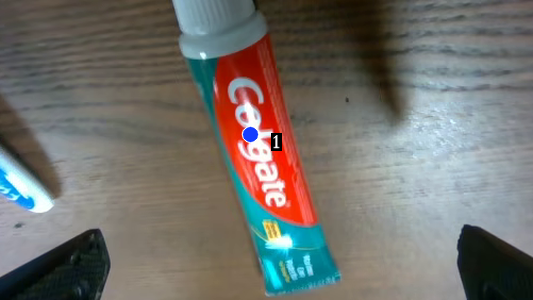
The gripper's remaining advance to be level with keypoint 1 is 0.4in.
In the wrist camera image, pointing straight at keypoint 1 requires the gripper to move up.
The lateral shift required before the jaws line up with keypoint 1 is 0.2in left.
